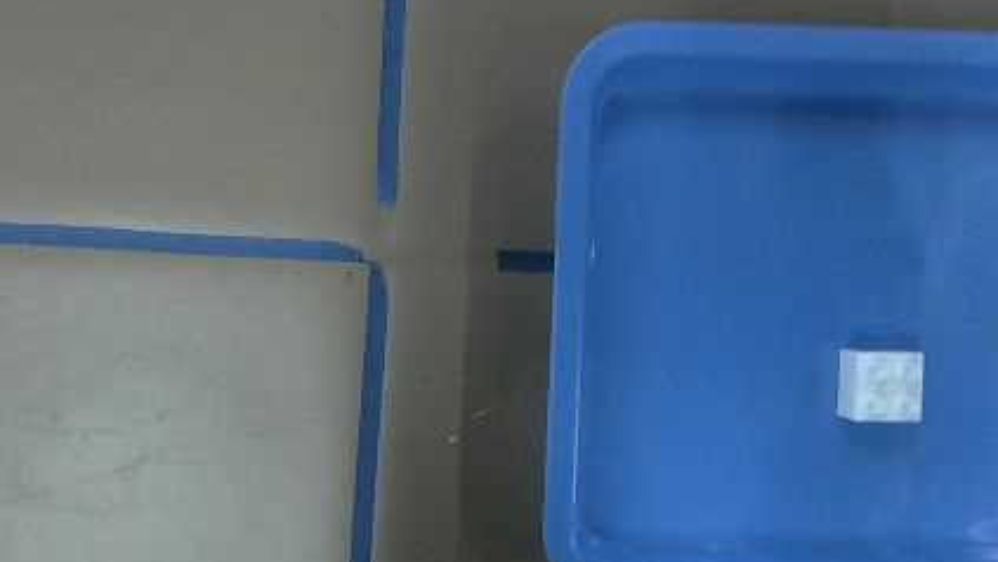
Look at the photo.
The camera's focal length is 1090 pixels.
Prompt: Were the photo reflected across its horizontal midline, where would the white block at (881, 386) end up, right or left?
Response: right

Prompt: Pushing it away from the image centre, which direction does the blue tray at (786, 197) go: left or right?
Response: right

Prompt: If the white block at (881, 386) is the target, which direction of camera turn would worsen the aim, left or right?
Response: left

